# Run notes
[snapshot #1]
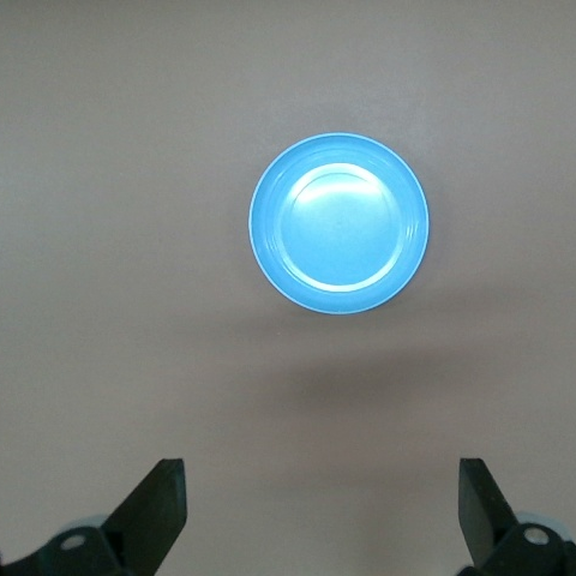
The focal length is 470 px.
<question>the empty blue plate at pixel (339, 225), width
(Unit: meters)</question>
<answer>0.199 m</answer>
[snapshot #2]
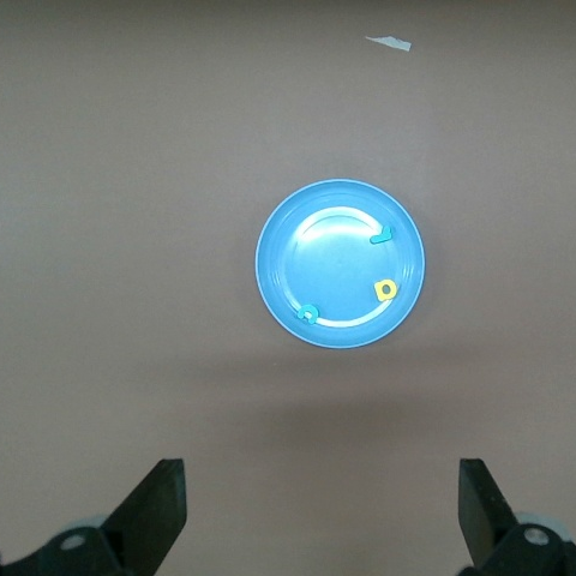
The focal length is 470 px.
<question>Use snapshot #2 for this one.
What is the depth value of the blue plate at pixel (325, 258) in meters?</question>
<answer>0.563 m</answer>
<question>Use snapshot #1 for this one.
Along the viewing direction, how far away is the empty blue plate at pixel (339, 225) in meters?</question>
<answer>0.530 m</answer>
